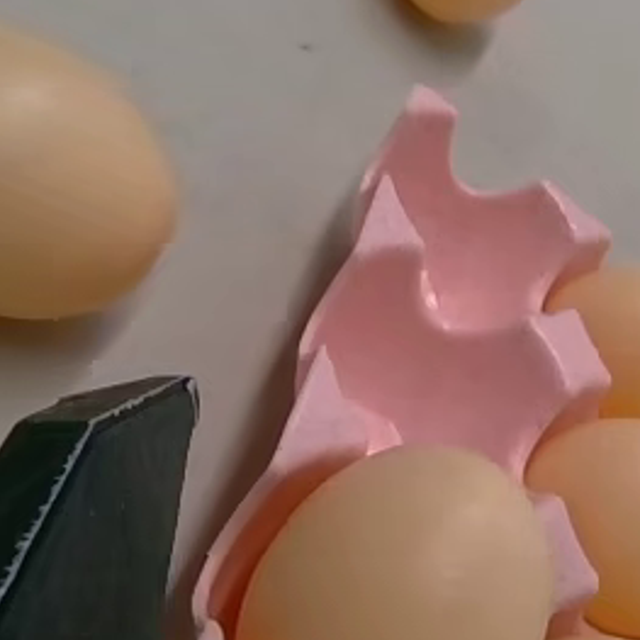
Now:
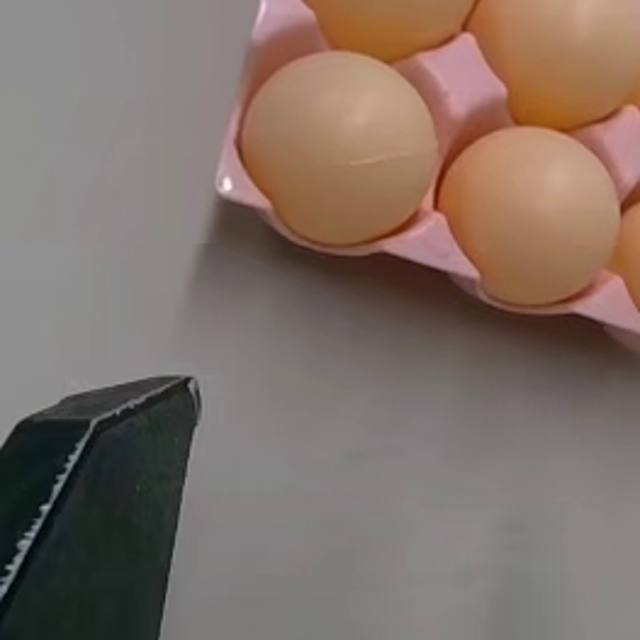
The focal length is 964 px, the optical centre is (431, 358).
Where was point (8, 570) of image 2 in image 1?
on the gripper
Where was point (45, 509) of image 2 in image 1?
on the gripper
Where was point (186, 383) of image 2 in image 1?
on the gripper
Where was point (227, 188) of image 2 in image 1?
out of view
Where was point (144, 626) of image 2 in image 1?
on the gripper
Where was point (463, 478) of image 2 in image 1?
out of view
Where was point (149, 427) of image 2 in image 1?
on the gripper
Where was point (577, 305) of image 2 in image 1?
out of view
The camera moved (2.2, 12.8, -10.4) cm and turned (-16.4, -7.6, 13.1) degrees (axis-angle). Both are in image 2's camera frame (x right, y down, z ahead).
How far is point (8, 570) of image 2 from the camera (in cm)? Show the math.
Same point in image 1: it moves with the camera, so can't triangulate
Depth by eye ~ 6.1 cm
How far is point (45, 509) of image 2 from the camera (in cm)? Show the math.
Same point in image 1: it moves with the camera, so can't triangulate
Depth by eye ~ 6.6 cm
